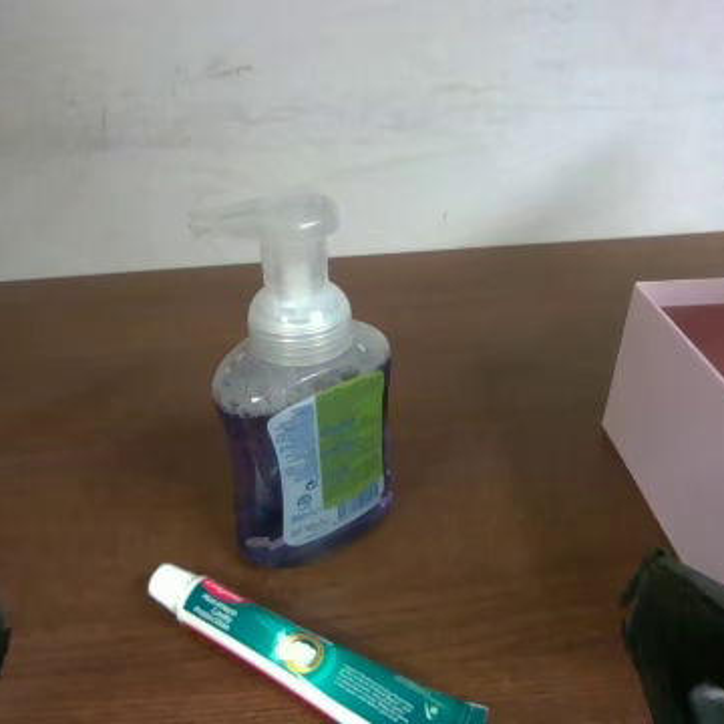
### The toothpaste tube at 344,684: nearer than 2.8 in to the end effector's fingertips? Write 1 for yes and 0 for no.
0

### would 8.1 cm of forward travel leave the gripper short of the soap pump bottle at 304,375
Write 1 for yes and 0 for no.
1

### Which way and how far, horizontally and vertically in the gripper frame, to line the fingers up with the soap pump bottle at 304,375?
left 0.2 in; down 1.8 in

